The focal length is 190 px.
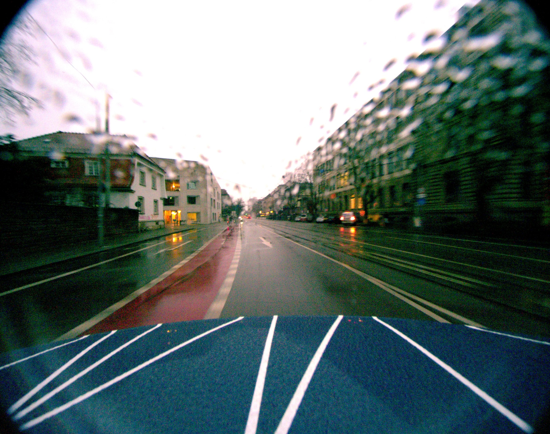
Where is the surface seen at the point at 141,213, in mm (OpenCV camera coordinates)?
(-15127, -665, 21620)

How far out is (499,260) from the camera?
6294mm

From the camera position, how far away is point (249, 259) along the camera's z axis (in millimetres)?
7630

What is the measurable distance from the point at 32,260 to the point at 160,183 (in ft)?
67.8

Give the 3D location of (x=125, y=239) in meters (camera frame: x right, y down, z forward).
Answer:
(-11.57, 1.60, 14.82)

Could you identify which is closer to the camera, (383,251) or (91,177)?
(383,251)

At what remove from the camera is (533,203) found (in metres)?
16.0

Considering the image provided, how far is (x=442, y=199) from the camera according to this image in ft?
66.0

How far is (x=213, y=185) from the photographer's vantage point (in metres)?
51.0

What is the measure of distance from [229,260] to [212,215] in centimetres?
4022

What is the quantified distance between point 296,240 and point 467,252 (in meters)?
7.71

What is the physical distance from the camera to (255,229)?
23.8m

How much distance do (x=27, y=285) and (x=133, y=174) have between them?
16.9 metres

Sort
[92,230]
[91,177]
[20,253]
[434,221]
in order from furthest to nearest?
1. [434,221]
2. [91,177]
3. [92,230]
4. [20,253]

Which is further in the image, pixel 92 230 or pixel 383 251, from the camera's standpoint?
pixel 92 230

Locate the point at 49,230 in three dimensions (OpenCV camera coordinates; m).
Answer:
(-12.05, 0.63, 10.25)

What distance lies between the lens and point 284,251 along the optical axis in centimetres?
912

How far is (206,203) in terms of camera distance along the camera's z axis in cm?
4230

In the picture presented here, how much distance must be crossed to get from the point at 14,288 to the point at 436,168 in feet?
97.4

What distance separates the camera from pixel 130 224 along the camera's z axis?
17805 mm

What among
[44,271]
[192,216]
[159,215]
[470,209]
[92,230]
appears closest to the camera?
[44,271]

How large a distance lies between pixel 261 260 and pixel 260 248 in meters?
2.67

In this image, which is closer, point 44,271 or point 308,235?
point 44,271
